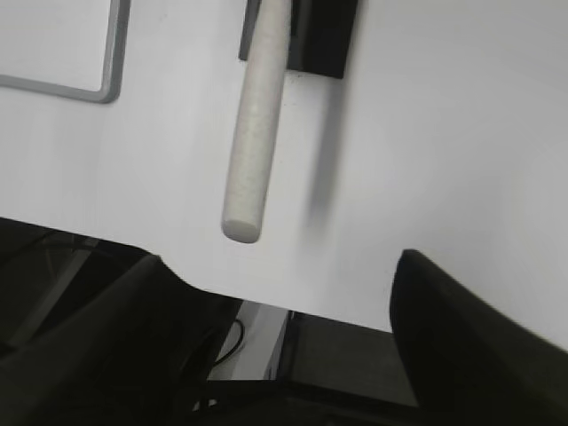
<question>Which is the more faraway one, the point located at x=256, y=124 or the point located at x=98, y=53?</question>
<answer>point located at x=98, y=53</answer>
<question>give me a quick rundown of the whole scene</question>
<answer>A pale rod sticks out over a white table, with a black block-like piece at its upper end. Part of a grey-edged flat item shows at the top left. Two blurry dark gripper fingers are in the foreground, and the area past the table edge is dark with some cables.</answer>
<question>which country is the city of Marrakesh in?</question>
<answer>Marrakesh is in Morocco.</answer>
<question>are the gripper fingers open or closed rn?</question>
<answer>Open</answer>
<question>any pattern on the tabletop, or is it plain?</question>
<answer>It's plain, with no printed pattern, just some soft shadows.</answer>
